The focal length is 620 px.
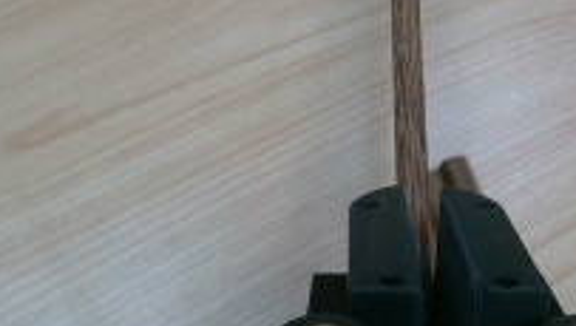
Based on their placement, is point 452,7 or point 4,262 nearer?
point 4,262

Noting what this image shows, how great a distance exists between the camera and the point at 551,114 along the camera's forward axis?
0.532ft

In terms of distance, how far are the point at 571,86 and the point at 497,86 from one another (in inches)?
0.82

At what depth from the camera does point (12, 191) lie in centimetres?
16.4

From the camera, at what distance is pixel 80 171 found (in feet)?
0.543

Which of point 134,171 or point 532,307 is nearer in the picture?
point 532,307

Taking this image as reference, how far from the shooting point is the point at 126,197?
161mm

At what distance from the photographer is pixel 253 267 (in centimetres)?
14.8

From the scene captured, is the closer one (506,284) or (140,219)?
(506,284)

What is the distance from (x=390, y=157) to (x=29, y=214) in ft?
0.300

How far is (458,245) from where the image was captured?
8.7cm

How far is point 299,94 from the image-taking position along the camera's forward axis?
0.564 ft

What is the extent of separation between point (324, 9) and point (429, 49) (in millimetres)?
33

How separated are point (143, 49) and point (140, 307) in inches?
2.99

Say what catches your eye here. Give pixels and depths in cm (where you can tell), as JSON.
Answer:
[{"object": "bare table", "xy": [46, 94], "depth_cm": 17.9}, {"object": "wooden chopstick", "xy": [407, 52]}]

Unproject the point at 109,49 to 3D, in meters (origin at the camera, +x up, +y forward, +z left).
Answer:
(0.031, 0.185, 0.050)

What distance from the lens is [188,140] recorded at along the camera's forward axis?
16.7cm

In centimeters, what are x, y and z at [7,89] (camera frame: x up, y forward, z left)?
(1.9, 18.1, 7.6)
